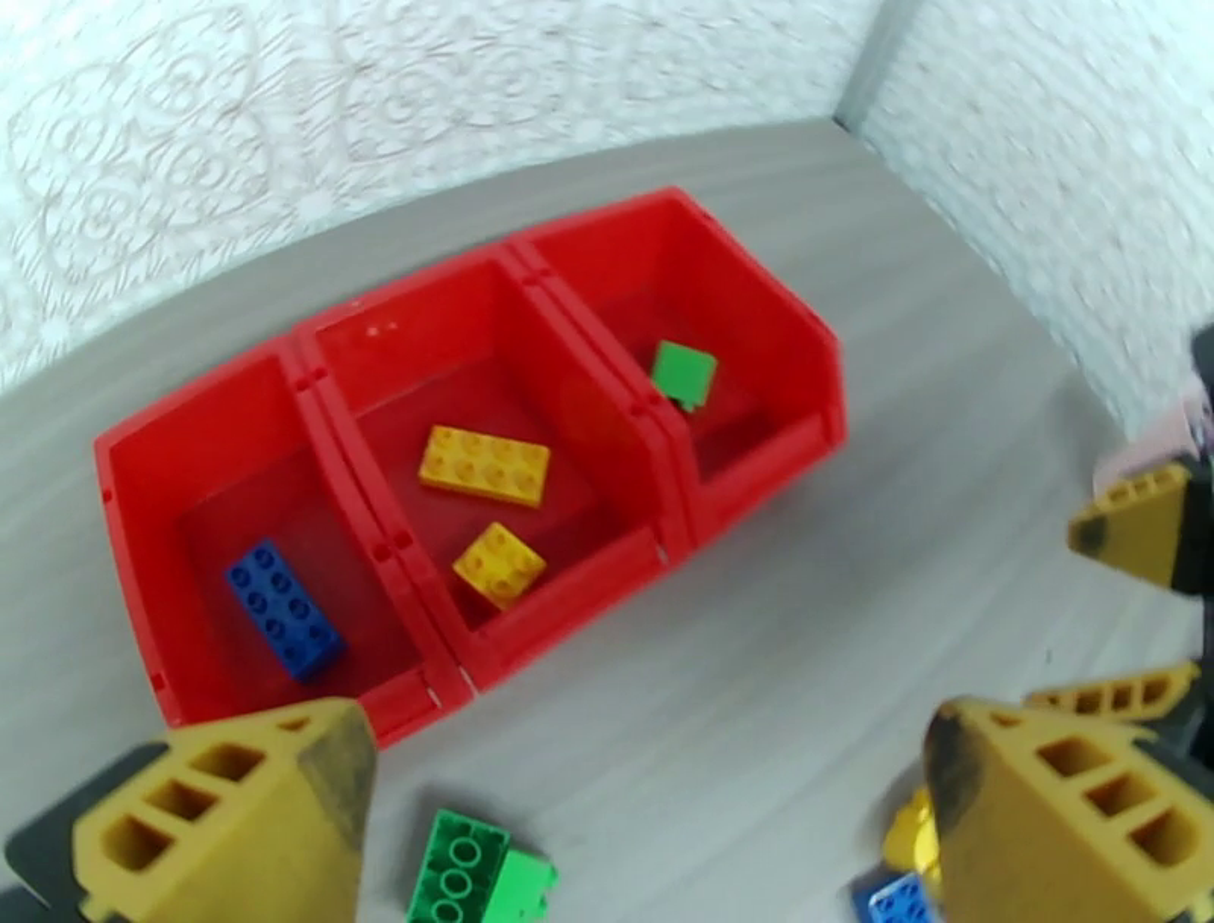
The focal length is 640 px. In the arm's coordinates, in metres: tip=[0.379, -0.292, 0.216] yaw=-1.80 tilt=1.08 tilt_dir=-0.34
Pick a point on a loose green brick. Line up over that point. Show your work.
Loose green brick: pixel (478, 875)
Going straight down, the gripper lands at: (545, 794)
Error right in the image ≈ -0.030 m
Error up in the image ≈ -0.042 m
Image right, in the arm's axes = (cos(yaw), sin(yaw)) = (cos(-1.80), sin(-1.80)) = (-0.227, -0.974)
Image up, in the arm's axes = (-sin(yaw), cos(yaw)) = (0.974, -0.227)
Move = error right · image right + error up · image up = -0.030 · (-0.227, -0.974) + (-0.042) · (0.974, -0.227) = (-0.034, 0.039) m
Target = tip + move = (0.379, -0.292) + (-0.034, 0.039) = (0.345, -0.253) m
Distance to move = √((-0.034)² + 0.039²) = 0.052 m
Lined up before moving (within 0.02 m)? 0.052 ≥ 0.02, so no
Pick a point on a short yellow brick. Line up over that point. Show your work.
Short yellow brick: pixel (501, 563)
Going straight down, the gripper lands at: (545, 794)
Error right in the image ≈ -0.027 m
Error up in the image ≈ 0.104 m
Image right, in the arm's axes = (cos(yaw), sin(yaw)) = (cos(-1.80), sin(-1.80)) = (-0.227, -0.974)
Image up, in the arm's axes = (-sin(yaw), cos(yaw)) = (0.974, -0.227)
Move = error right · image right + error up · image up = -0.027 · (-0.227, -0.974) + 0.104 · (0.974, -0.227) = (0.107, 0.003) m
Target = tip + move = (0.379, -0.292) + (0.107, 0.003) = (0.486, -0.289) m
Distance to move = √(0.107² + 0.003²) = 0.107 m
Lined up before moving (within 0.02 m)? 0.107 ≥ 0.02, so no
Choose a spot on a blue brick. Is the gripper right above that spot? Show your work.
Blue brick: pixel (286, 609)
Going straight down, the gripper lands at: (545, 794)
Error right in the image ≈ -0.129 m
Error up in the image ≈ 0.068 m
Image right, in the arm's axes = (cos(yaw), sin(yaw)) = (cos(-1.80), sin(-1.80)) = (-0.227, -0.974)
Image up, in the arm's axes = (-sin(yaw), cos(yaw)) = (0.974, -0.227)
Move = error right · image right + error up · image up = -0.129 · (-0.227, -0.974) + 0.068 · (0.974, -0.227) = (0.096, 0.110) m
Target = tip + move = (0.379, -0.292) + (0.096, 0.110) = (0.475, -0.182) m
Distance to move = √(0.096² + 0.110²) = 0.146 m
Lined up (within 0.02 m)? 0.146 ≥ 0.02, so no
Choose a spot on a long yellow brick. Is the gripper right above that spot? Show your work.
Long yellow brick: pixel (486, 463)
Going straight down, the gripper lands at: (545, 794)
Error right in the image ≈ -0.040 m
Error up in the image ≈ 0.160 m
Image right, in the arm's axes = (cos(yaw), sin(yaw)) = (cos(-1.80), sin(-1.80)) = (-0.227, -0.974)
Image up, in the arm's axes = (-sin(yaw), cos(yaw)) = (0.974, -0.227)
Move = error right · image right + error up · image up = -0.040 · (-0.227, -0.974) + 0.160 · (0.974, -0.227) = (0.165, 0.003) m
Target = tip + move = (0.379, -0.292) + (0.165, 0.003) = (0.544, -0.289) m
Distance to move = √(0.165² + 0.003²) = 0.165 m
Lined up (within 0.02 m)? 0.165 ≥ 0.02, so no
